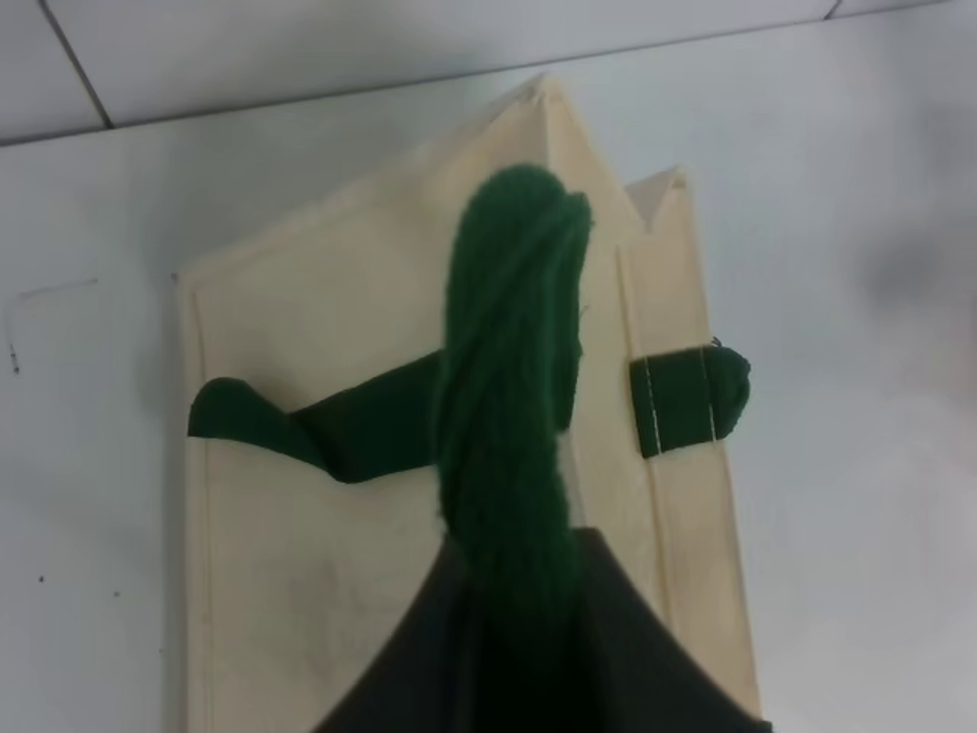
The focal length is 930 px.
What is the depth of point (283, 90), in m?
0.509
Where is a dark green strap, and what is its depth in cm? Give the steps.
Pixel: (690, 393)
Endpoints: (684, 350), (700, 441)
Apparent span = √((700 − 684)² + (441 − 350)²) = 92 px
Real span ≈ 4.8 cm
Depth = focal length × real span / apparent span = 930 × 4.8 / 92 = 48.5 cm
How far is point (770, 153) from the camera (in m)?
0.531
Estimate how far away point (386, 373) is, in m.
0.443
